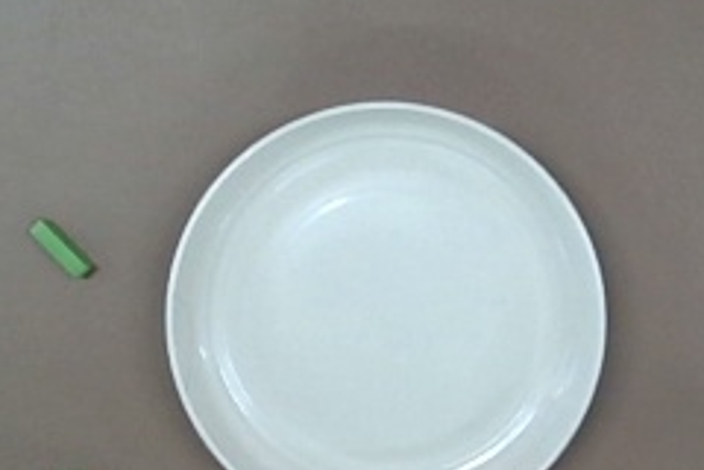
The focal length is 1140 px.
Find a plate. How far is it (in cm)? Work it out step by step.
Pixel: (385, 295)
Opposite edges: (168, 320), (605, 320)
Apparent size = 605 - 168 = 437 px
Real size ≈ 19.8 cm
Distance = focal length · real size / apparent size = 1140 · 19.8 / 437 = 51.7 cm
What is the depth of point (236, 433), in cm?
53.1
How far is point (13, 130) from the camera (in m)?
0.528
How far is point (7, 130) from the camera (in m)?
0.528
